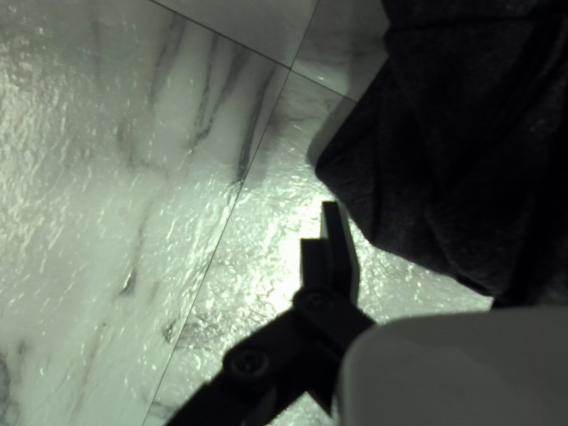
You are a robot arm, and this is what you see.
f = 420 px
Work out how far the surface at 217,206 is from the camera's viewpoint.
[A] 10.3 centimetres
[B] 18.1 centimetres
B
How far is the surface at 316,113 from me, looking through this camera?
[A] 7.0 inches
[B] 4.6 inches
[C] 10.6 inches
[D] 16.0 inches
A
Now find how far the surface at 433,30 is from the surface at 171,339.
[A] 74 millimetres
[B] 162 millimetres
B
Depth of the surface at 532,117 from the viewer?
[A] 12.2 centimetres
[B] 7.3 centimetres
A
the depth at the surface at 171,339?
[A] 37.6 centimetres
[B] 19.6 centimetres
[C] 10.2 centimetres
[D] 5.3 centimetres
B
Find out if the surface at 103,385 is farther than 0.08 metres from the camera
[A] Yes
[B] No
A
